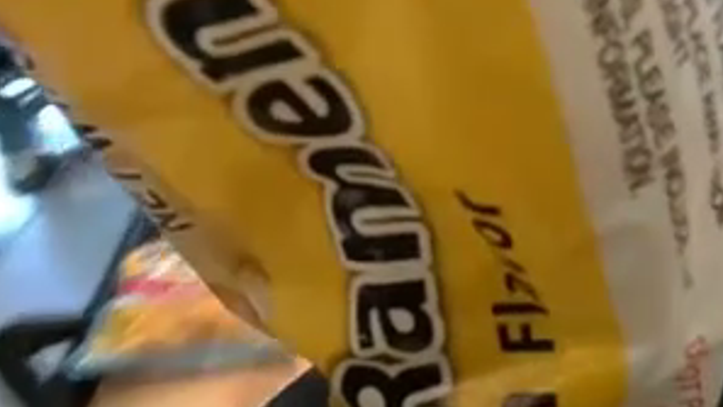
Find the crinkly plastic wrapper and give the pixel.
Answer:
(458, 171)

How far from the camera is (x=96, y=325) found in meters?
0.519

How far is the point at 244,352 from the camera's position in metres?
0.480

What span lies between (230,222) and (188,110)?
0.010 m

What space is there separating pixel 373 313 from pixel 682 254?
1.00 inches

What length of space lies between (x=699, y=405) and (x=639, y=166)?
0.085 ft

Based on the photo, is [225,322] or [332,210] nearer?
[332,210]

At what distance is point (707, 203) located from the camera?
2.43 inches

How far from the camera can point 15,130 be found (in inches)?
112.54

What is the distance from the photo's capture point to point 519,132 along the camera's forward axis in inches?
2.07

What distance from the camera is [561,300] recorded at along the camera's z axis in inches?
2.36

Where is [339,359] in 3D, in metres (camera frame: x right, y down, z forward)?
(-0.002, 0.013, 0.066)

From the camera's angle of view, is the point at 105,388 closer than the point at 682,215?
No

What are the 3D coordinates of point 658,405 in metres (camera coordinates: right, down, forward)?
(0.026, 0.017, 0.065)

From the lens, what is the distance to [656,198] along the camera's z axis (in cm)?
5.8

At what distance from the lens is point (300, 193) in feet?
0.193

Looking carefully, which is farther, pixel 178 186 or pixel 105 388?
pixel 105 388

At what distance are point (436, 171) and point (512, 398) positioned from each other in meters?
0.022
